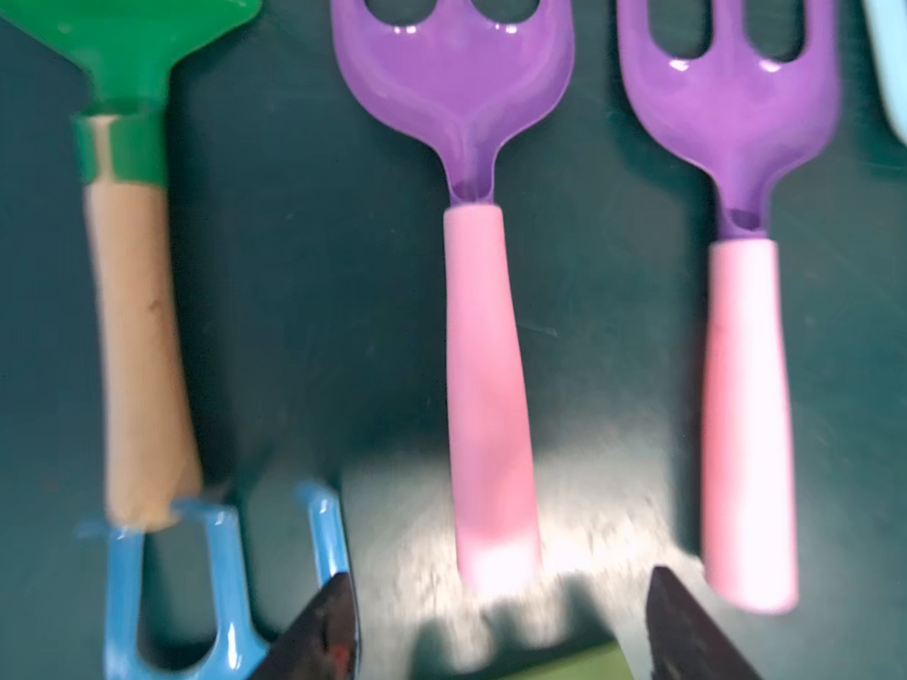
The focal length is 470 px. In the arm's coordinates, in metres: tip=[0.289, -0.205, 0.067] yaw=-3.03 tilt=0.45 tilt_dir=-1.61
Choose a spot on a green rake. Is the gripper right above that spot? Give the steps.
Green rake: pixel (124, 17)
Spot straight below the gripper: (494, 479)
Offset right in the picture ≈ -0.099 m
Offset up in the picture ≈ 0.120 m
Picture right, in the arm's axes = (cos(yaw), sin(yaw)) = (cos(-3.03), sin(-3.03)) = (-0.994, -0.111)
Picture up, in the arm's axes = (-sin(yaw), cos(yaw)) = (0.111, -0.994)
Move = offset right · picture right + offset up · picture up = -0.099 · (-0.994, -0.111) + 0.120 · (0.111, -0.994) = (0.112, -0.108) m
Goal = tip + move = (0.289, -0.205) + (0.112, -0.108) = (0.401, -0.313) m
Length of the move = √(0.112² + (-0.108)²) = 0.156 m
Lined up (within 0.02 m)? 0.156 ≥ 0.02, so no
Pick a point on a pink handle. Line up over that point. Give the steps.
Pink handle: pixel (493, 405)
Spot straight below the gripper: (494, 479)
Offset right in the picture ≈ 0.000 m
Offset up in the picture ≈ 0.019 m
Picture right, in the arm's axes = (cos(yaw), sin(yaw)) = (cos(-3.03), sin(-3.03)) = (-0.994, -0.111)
Picture up, in the arm's axes = (-sin(yaw), cos(yaw)) = (0.111, -0.994)
Move = offset right · picture right + offset up · picture up = 0.000 · (-0.994, -0.111) + 0.019 · (0.111, -0.994) = (0.002, -0.019) m
Goal = tip + move = (0.289, -0.205) + (0.002, -0.019) = (0.291, -0.224) m
Length of the move = √(0.002² + (-0.019)²) = 0.019 m
Already lined up (within 0.02 m)? 0.019 < 0.02, so yes
